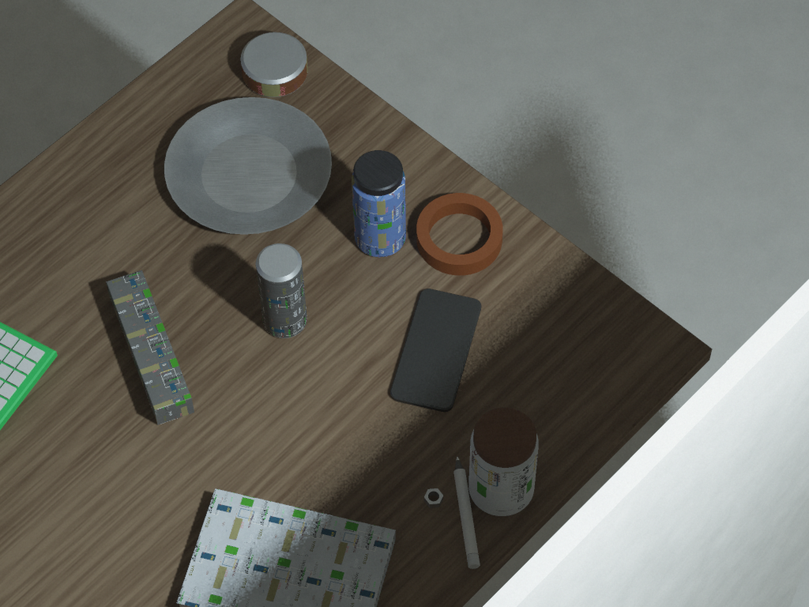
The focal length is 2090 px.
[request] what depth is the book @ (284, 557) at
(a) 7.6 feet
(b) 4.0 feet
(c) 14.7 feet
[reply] (a) 7.6 feet
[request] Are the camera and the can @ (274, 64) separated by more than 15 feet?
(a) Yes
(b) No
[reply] (b) No
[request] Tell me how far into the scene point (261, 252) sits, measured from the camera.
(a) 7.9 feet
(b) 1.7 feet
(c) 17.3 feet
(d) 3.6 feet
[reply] (a) 7.9 feet
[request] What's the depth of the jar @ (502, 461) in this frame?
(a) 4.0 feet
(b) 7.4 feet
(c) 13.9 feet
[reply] (b) 7.4 feet
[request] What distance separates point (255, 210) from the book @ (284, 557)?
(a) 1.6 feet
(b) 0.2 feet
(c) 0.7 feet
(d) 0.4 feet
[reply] (a) 1.6 feet
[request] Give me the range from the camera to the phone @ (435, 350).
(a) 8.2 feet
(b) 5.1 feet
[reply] (a) 8.2 feet
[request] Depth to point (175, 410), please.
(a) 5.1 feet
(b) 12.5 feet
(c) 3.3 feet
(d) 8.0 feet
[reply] (d) 8.0 feet
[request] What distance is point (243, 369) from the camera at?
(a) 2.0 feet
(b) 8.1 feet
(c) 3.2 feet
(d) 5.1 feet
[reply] (b) 8.1 feet
